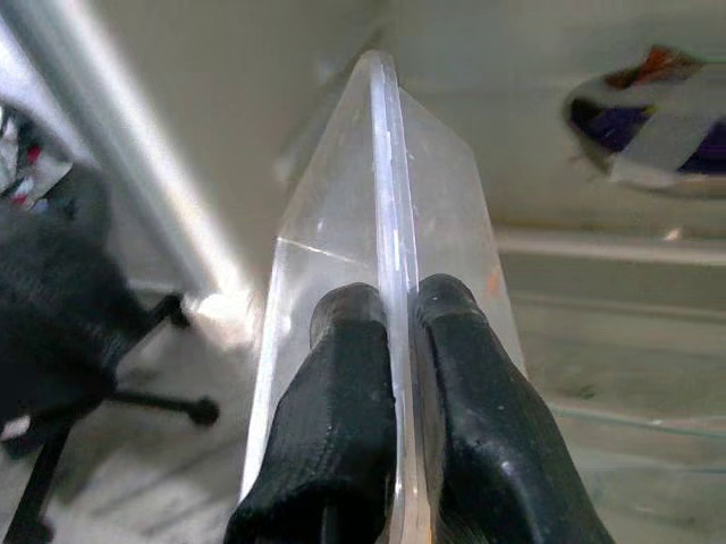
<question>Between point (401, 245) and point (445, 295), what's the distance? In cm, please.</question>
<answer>My estimate is 1.8 cm.</answer>
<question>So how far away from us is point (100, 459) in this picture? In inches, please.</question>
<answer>Looks like 36.7 in.</answer>
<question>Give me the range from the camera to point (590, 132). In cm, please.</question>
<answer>Close to 30.4 cm.</answer>
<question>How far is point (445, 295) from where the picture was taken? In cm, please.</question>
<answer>8.4 cm.</answer>
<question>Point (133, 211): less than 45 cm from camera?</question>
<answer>yes</answer>
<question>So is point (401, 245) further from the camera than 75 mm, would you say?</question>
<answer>yes</answer>
